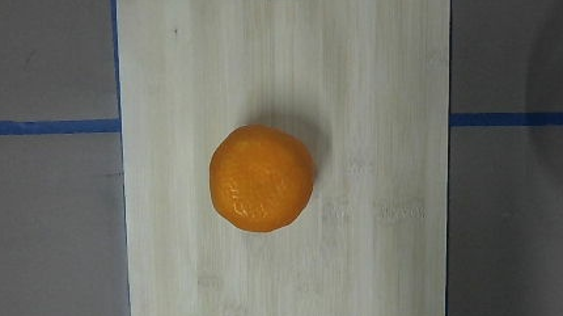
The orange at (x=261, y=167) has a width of 6.6 cm.
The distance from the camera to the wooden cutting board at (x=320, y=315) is 46.5 cm.
